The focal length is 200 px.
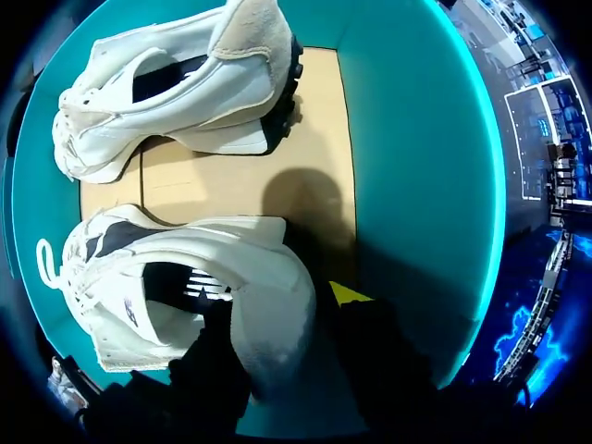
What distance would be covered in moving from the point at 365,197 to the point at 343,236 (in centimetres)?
4.4

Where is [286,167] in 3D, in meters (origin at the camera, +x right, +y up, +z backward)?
(-0.012, 0.039, -0.165)

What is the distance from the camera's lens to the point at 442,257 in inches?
2.69

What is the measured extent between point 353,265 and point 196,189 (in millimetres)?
163

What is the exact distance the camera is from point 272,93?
0.096 m

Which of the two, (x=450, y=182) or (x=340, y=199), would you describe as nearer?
(x=450, y=182)

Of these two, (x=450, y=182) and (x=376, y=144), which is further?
(x=376, y=144)

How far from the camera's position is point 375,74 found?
0.336ft

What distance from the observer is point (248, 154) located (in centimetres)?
15.7

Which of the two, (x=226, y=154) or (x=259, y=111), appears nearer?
(x=259, y=111)

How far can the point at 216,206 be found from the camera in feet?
0.531

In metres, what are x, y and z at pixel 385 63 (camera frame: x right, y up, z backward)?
(0.052, 0.093, -0.086)

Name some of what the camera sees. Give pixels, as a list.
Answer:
- shoe [185,277]

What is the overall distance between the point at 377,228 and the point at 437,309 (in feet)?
0.249

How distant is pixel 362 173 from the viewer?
15.3cm

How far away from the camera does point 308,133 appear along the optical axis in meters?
0.165

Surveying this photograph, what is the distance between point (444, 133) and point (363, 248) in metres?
0.121

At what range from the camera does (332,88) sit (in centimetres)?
16.2
